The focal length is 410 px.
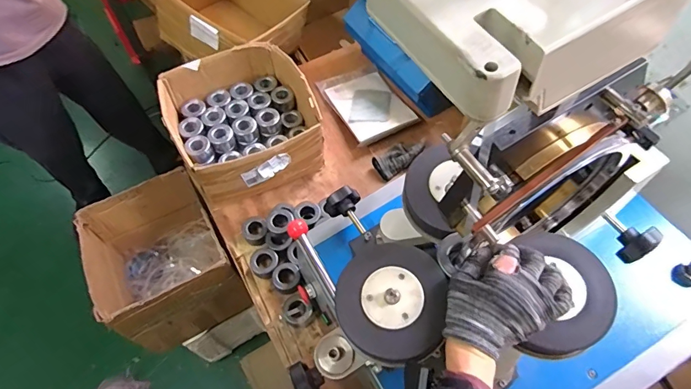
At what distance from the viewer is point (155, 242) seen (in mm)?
1187

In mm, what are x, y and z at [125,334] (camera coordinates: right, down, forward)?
(-502, 318, 935)

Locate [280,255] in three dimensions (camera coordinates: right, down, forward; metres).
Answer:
(-0.145, 0.135, 0.910)

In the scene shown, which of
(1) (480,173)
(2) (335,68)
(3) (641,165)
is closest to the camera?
(1) (480,173)

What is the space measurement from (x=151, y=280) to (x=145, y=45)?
3.954ft

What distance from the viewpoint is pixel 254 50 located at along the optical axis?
1062 millimetres

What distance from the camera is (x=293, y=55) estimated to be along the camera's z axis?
52.60 inches

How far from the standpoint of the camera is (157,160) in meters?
1.633

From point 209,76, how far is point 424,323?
0.877m

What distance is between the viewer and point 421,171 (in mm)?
547

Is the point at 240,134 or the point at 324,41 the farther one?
the point at 324,41

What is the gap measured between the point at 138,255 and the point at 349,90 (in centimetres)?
78.1

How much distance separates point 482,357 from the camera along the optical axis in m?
0.411

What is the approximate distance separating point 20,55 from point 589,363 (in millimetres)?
1411

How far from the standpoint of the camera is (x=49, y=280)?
1600mm

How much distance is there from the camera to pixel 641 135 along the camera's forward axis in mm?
484

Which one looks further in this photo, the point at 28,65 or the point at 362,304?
the point at 28,65

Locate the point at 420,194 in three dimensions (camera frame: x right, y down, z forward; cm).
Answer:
(9.9, 0.0, 53.8)

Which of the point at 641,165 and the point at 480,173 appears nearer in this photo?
the point at 480,173

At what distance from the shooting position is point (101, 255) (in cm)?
103.6

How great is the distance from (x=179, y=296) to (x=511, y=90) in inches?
35.94

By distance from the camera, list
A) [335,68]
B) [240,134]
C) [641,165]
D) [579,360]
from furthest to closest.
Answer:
[335,68] → [240,134] → [579,360] → [641,165]

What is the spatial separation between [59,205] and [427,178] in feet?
5.812
